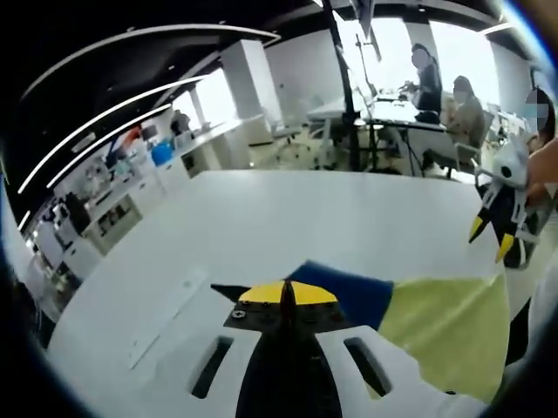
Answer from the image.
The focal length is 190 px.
Operator: what depth is pixel (x=238, y=235) at
In m, please.
Robot: 0.412
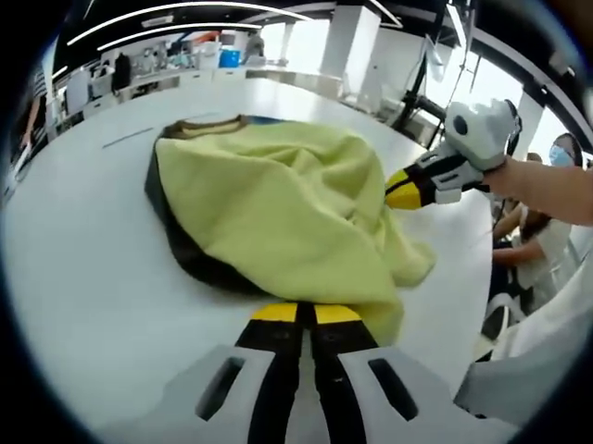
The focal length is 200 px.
Operator: what depth is pixel (x=243, y=317) at
In m, please.
Robot: 0.103
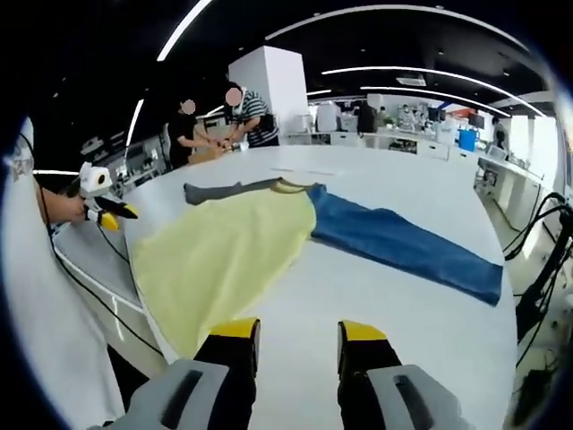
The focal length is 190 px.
Operator: what depth is pixel (x=151, y=176) at
In m, please.
Robot: 4.097
